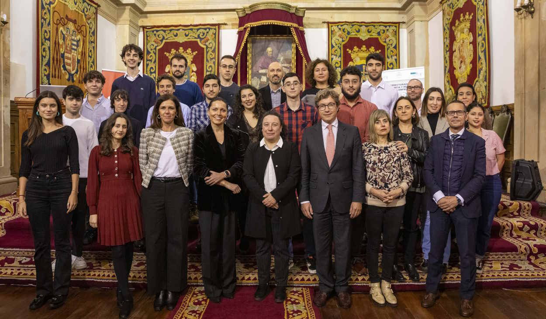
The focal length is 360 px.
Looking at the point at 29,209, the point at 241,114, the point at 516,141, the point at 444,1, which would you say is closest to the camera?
the point at 29,209

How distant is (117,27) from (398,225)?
775 centimetres

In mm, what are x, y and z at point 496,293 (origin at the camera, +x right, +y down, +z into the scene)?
(1792, 1075, 2857)

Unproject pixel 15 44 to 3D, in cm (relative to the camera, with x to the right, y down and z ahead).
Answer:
(-369, -164, 509)

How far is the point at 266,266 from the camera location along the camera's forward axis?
267cm

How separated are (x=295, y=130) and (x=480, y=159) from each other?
138cm

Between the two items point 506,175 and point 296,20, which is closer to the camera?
point 506,175

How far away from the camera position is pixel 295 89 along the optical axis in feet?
9.75

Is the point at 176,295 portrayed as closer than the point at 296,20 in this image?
Yes

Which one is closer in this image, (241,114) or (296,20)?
(241,114)

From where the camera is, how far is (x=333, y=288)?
8.71 ft

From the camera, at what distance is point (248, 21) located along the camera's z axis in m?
7.55

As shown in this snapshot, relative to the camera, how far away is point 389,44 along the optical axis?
8.18m

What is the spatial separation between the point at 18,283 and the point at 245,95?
2505 mm

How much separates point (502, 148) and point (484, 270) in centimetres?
106

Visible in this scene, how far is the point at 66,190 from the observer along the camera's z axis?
8.38ft

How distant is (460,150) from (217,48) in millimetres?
6830

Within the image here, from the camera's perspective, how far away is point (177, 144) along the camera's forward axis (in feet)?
8.32

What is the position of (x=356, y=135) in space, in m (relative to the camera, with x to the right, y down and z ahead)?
(0.60, -0.17, 2.55)

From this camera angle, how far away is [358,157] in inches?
100.0

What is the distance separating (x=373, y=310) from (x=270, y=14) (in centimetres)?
633

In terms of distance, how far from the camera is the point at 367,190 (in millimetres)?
2574

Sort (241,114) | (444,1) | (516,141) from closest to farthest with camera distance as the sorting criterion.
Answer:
(241,114) < (516,141) < (444,1)
